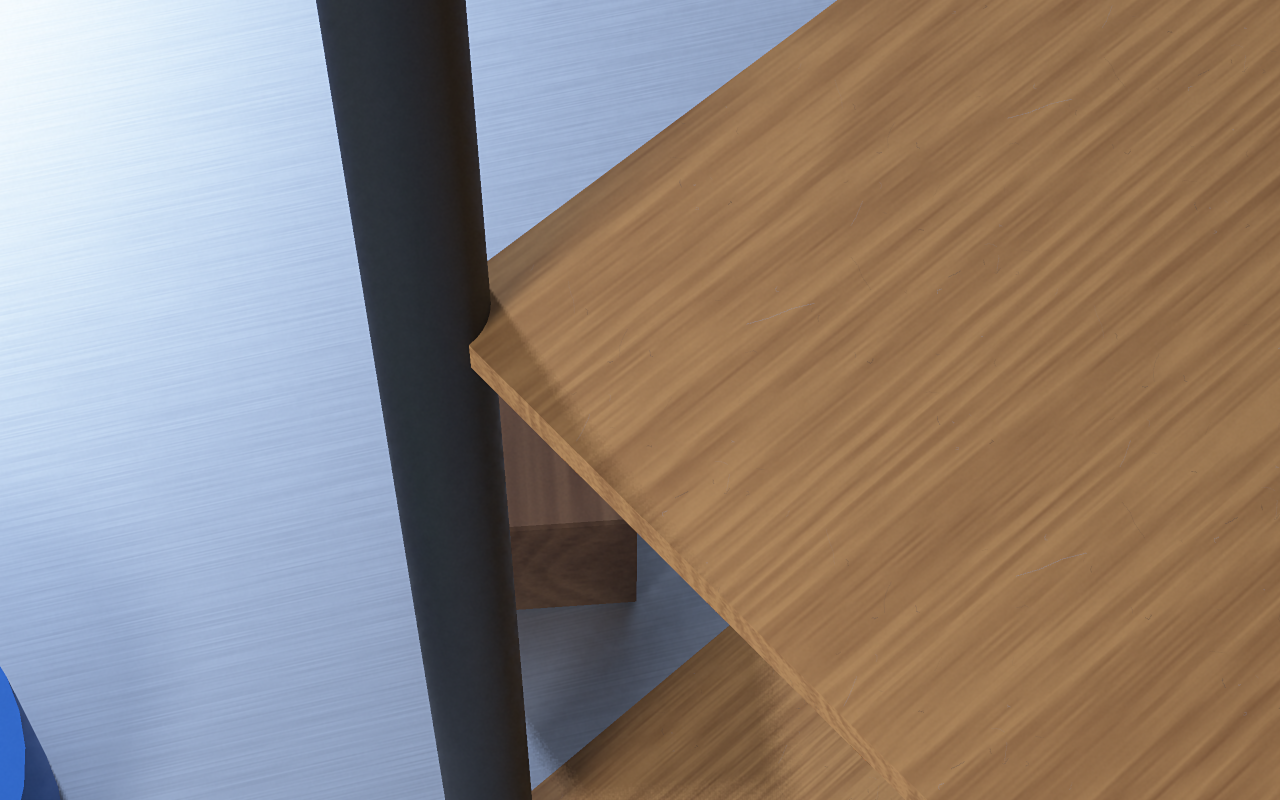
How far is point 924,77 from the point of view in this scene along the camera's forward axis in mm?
454

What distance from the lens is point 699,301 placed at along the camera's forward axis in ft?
1.420

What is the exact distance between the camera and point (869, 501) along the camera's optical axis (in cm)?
41.6

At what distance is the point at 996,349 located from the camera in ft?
1.407

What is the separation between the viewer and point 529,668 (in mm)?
667

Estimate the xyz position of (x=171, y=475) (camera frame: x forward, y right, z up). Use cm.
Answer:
(69.2, -12.0, -1.9)

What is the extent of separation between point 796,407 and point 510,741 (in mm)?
176

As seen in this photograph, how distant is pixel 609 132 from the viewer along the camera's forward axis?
744mm

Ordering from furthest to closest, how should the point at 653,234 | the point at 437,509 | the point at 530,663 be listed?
the point at 530,663, the point at 437,509, the point at 653,234

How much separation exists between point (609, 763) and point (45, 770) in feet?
0.434

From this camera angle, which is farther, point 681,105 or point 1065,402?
point 681,105

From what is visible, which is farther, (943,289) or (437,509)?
(437,509)

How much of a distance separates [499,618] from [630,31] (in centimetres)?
28.2

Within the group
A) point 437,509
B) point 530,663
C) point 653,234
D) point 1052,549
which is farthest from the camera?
point 530,663

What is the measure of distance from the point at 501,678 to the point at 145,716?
0.149 meters

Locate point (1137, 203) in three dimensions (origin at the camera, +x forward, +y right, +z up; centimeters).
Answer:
(44.2, 8.1, 3.2)

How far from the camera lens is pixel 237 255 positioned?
724mm

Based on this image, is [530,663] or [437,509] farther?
[530,663]

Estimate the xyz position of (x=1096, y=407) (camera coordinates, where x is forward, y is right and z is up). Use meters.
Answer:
(0.424, 0.071, -0.001)

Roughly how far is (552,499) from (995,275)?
22.1 centimetres

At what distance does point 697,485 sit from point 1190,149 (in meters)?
0.103

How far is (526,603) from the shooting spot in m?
0.671

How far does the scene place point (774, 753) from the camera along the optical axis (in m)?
0.649
